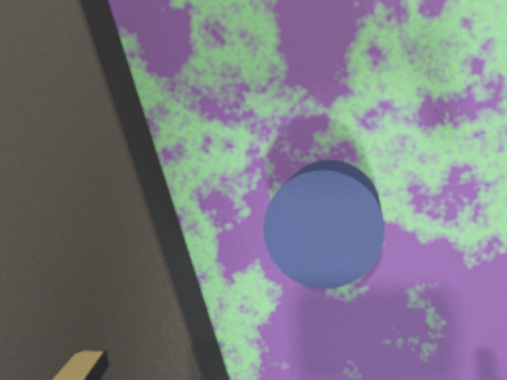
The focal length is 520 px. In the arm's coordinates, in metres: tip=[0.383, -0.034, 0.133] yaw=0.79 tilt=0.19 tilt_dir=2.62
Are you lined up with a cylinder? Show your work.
Cylinder: pixel (325, 225)
Where the gripper would land: (341, 273)
Offset right in the image ≈ -0.006 m
Offset up in the image ≈ 0.016 m
Image right, in the arm's axes = (cos(yaw), sin(yaw)) = (cos(0.79), sin(0.79)) = (0.704, 0.710)
Image up, in the arm's axes = (-sin(yaw), cos(yaw)) = (-0.710, 0.704)
Move = offset right * image right + offset up * image up = -0.006 * (0.704, 0.710) + 0.016 * (-0.710, 0.704) = (-0.016, 0.007) m
Goal = tip + move = (0.383, -0.034) + (-0.016, 0.007) = (0.367, -0.027) m
Distance to move = sqrt((-0.016)^2 + 0.007^2) = 0.017 m
Lined up (within 0.02 m)? 0.017 < 0.02, so yes
